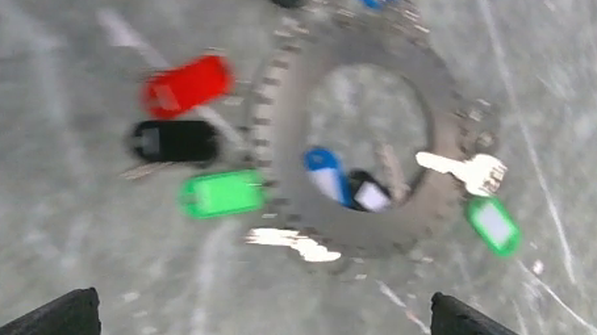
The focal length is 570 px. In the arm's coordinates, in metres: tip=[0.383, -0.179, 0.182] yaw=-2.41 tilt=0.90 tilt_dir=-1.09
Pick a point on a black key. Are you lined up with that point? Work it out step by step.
Black key: pixel (178, 139)
Where the gripper would land if it went straight down: (185, 262)
Error right in the picture ≈ -0.005 m
Error up in the picture ≈ 0.065 m
Picture right, in the arm's axes = (cos(yaw), sin(yaw)) = (cos(-2.41), sin(-2.41)) = (-0.744, -0.668)
Picture up, in the arm's axes = (-sin(yaw), cos(yaw)) = (0.668, -0.744)
Move = error right × picture right + error up × picture up = -0.005 × (-0.744, -0.668) + 0.065 × (0.668, -0.744) = (0.047, -0.045) m
Target = tip + move = (0.383, -0.179) + (0.047, -0.045) = (0.430, -0.224) m
Distance to move = √(0.047² + (-0.045)²) = 0.065 m
Lined up (within 0.02 m)? 0.065 ≥ 0.02, so no
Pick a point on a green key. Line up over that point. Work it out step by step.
Green key: pixel (220, 195)
Where the gripper would land if it went straight down: (185, 262)
Error right in the picture ≈ 0.017 m
Error up in the picture ≈ 0.037 m
Picture right, in the arm's axes = (cos(yaw), sin(yaw)) = (cos(-2.41), sin(-2.41)) = (-0.744, -0.668)
Picture up, in the arm's axes = (-sin(yaw), cos(yaw)) = (0.668, -0.744)
Move = error right × picture right + error up × picture up = 0.017 × (-0.744, -0.668) + 0.037 × (0.668, -0.744) = (0.012, -0.039) m
Target = tip + move = (0.383, -0.179) + (0.012, -0.039) = (0.395, -0.218) m
Distance to move = √(0.012² + (-0.039)²) = 0.041 m
Lined up before the move (within 0.02 m)? 0.041 ≥ 0.02, so no
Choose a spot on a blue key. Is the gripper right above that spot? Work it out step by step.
Blue key: pixel (324, 168)
Where the gripper would land if it went straight down: (185, 262)
Error right in the picture ≈ 0.078 m
Error up in the picture ≈ 0.054 m
Picture right, in the arm's axes = (cos(yaw), sin(yaw)) = (cos(-2.41), sin(-2.41)) = (-0.744, -0.668)
Picture up, in the arm's axes = (-sin(yaw), cos(yaw)) = (0.668, -0.744)
Move = error right × picture right + error up × picture up = 0.078 × (-0.744, -0.668) + 0.054 × (0.668, -0.744) = (-0.022, -0.092) m
Target = tip + move = (0.383, -0.179) + (-0.022, -0.092) = (0.361, -0.271) m
Distance to move = √((-0.022)² + (-0.092)²) = 0.095 m
Lined up (within 0.02 m)? 0.095 ≥ 0.02, so no
